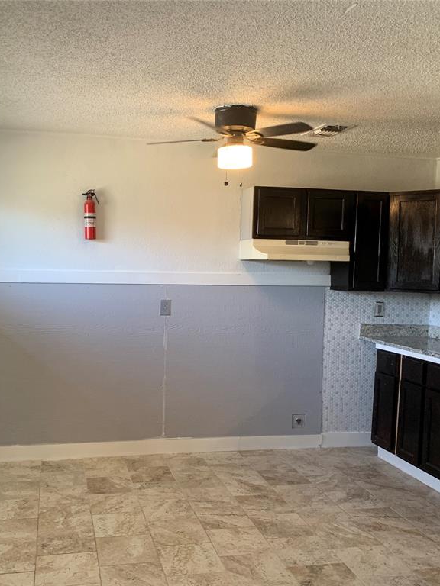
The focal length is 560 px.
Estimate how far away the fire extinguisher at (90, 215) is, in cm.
417.2
